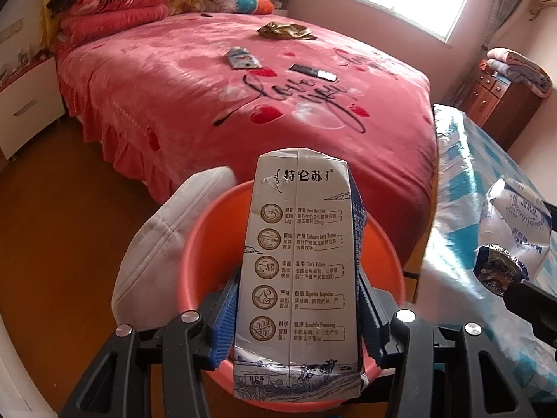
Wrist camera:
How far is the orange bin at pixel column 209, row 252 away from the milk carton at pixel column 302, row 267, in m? 0.129
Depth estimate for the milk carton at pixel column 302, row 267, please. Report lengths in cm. 10.9
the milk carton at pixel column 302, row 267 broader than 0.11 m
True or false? false
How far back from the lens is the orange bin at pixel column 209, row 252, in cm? 20.6
